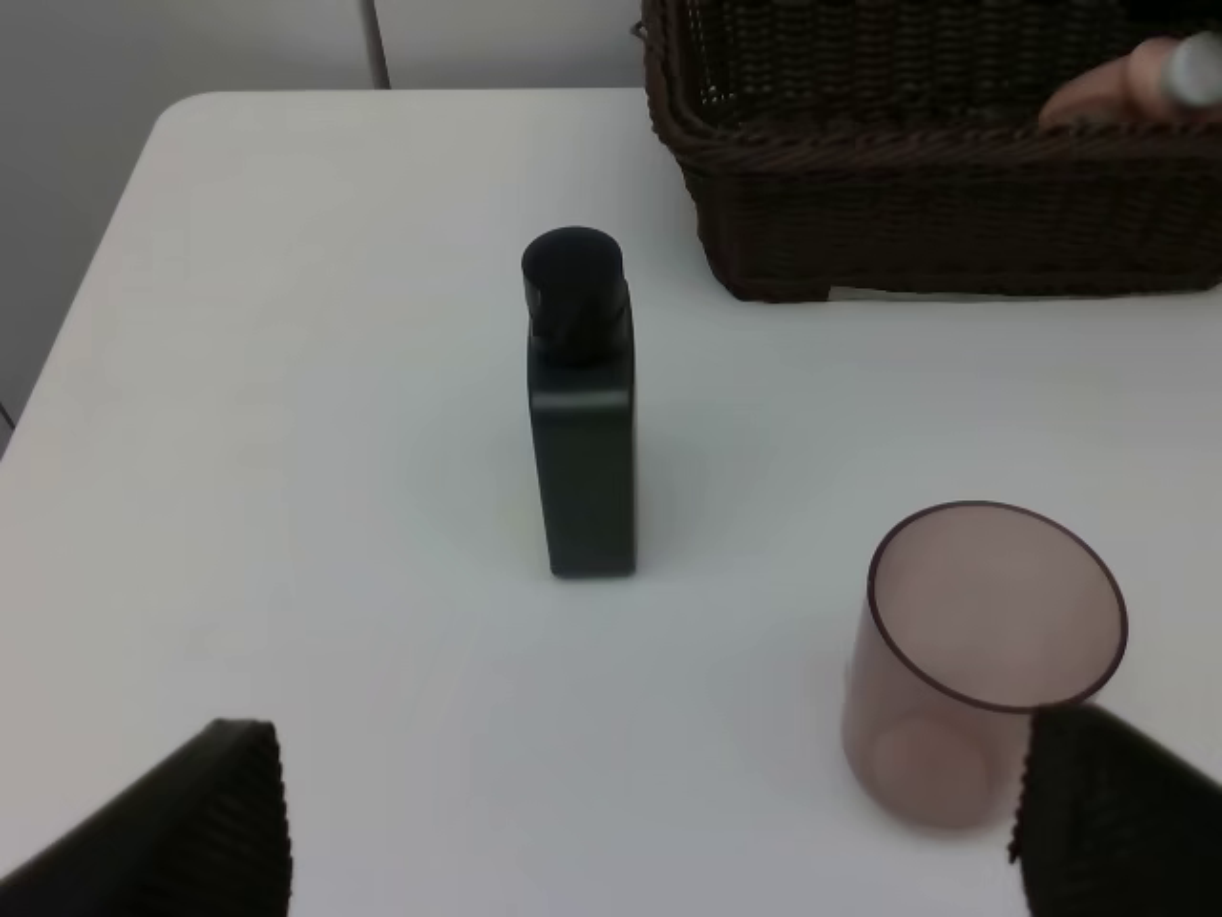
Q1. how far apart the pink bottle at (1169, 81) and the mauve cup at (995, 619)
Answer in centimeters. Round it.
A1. ~26 cm

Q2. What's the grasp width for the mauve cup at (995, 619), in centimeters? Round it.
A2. ~6 cm

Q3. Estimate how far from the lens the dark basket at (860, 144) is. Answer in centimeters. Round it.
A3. ~45 cm

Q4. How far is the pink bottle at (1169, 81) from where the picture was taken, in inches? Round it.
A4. ~19 in

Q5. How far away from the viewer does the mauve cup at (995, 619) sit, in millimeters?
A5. ~352 mm

